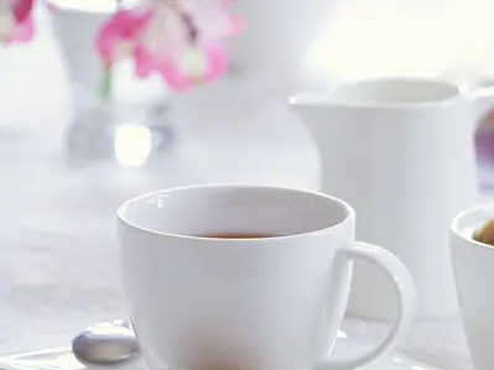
(1) quick q: the spot at pixel x=22, y=238 under 0.48 metres from the cam?
Solution: No
(2) camera distance: the white milk jug at x=409, y=175 less than the white teacup at x=248, y=285?
Solution: No
(3) Is the teacup handle at x=400, y=317 more distant from the camera than 2 metres?
Solution: No
(4) What depth would a depth sensor at the camera report for the metal teaspoon at x=107, y=343?
Solution: 0.88 metres
